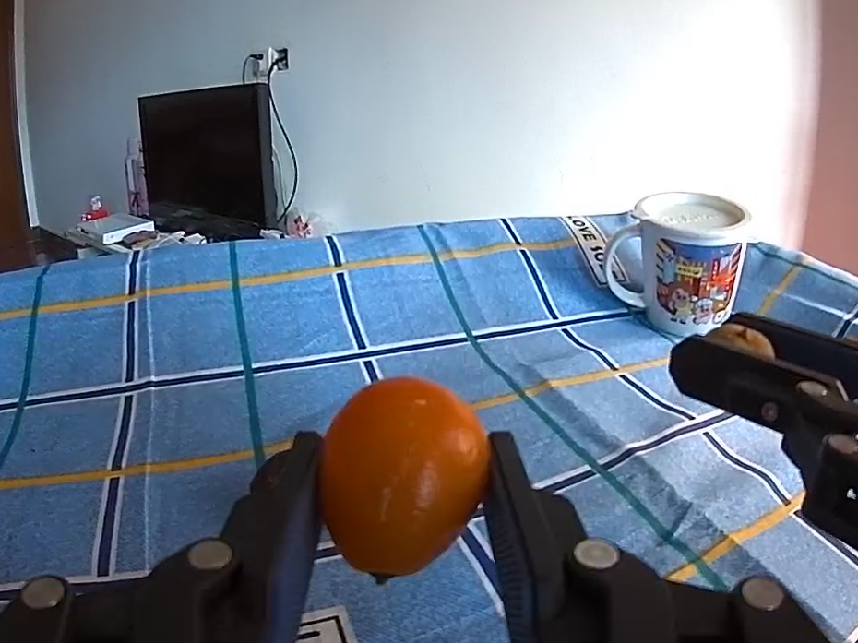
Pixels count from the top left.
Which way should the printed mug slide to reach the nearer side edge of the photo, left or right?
Right
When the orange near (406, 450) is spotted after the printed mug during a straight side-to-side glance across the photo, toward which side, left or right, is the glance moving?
Left
